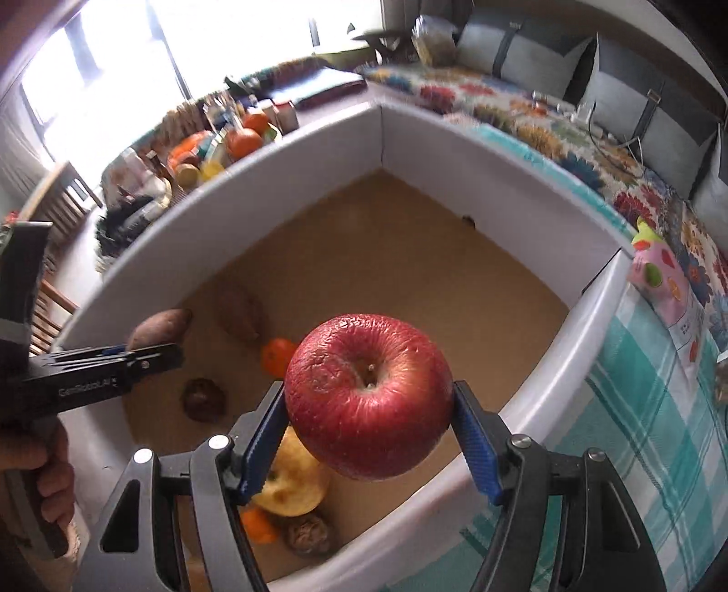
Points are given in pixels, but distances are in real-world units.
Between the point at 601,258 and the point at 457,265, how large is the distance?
14.0 cm

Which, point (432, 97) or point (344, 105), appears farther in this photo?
point (432, 97)

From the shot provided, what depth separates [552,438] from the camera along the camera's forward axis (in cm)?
18.3

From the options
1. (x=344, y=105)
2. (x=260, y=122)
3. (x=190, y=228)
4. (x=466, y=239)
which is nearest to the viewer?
(x=190, y=228)

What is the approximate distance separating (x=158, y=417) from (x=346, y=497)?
204 millimetres

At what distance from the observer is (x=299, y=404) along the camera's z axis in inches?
3.72

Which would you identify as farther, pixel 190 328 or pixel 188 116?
pixel 188 116

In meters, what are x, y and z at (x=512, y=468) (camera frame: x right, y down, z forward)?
(0.044, 0.047, 0.067)

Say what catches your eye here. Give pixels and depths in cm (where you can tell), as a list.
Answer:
- pink packet (660, 273)
- white box (523, 401)
- floral cover (546, 123): 56.1 cm
- checked bed (660, 437)

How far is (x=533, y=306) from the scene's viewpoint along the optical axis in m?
0.234

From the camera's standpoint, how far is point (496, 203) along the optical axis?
233 millimetres

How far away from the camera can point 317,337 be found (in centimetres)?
10.9

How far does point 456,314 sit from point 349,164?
0.715ft

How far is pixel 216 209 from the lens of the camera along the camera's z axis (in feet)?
0.768

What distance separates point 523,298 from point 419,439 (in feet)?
0.678

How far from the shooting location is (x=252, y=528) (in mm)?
151

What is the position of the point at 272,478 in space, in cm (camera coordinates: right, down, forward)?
(-6.0, 10.3, 14.6)

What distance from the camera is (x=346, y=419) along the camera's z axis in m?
0.088
